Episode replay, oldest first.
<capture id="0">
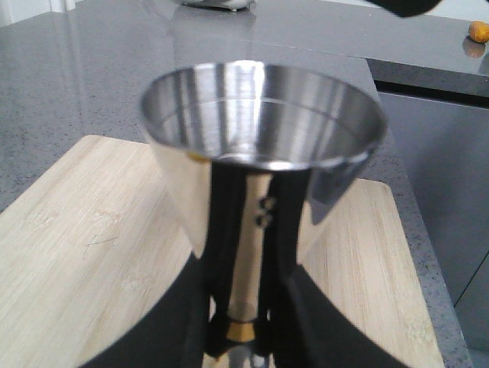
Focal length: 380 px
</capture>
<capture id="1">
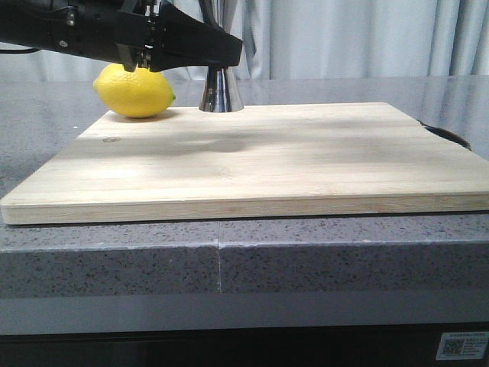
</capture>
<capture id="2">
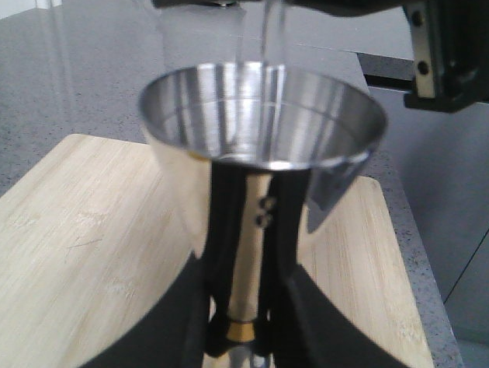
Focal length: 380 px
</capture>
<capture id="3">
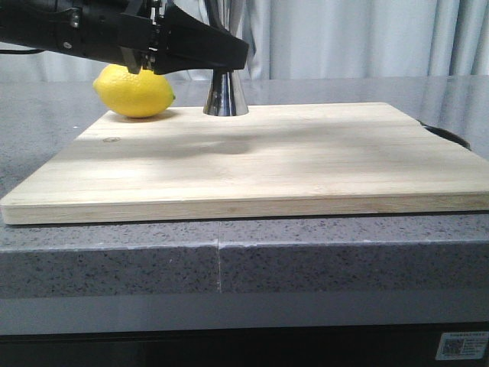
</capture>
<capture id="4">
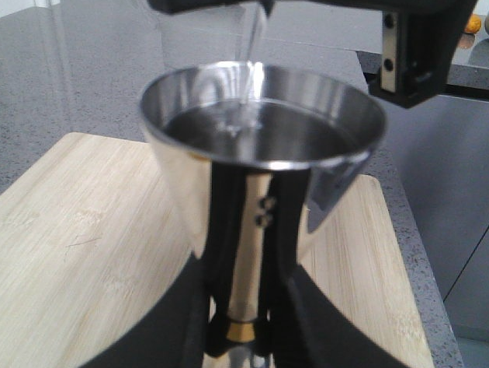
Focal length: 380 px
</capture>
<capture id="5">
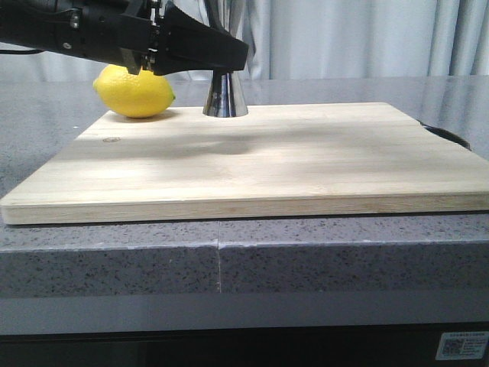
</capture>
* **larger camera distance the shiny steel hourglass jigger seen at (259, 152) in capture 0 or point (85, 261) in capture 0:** Point (85, 261) in capture 0
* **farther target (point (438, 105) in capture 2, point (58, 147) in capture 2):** Point (58, 147) in capture 2
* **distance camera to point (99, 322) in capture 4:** 20.1 centimetres
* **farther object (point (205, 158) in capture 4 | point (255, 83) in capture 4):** Point (255, 83) in capture 4
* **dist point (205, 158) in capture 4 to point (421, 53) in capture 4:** 9.8 centimetres
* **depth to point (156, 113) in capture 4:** 9.6 centimetres
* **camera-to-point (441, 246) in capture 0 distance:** 92.8 centimetres
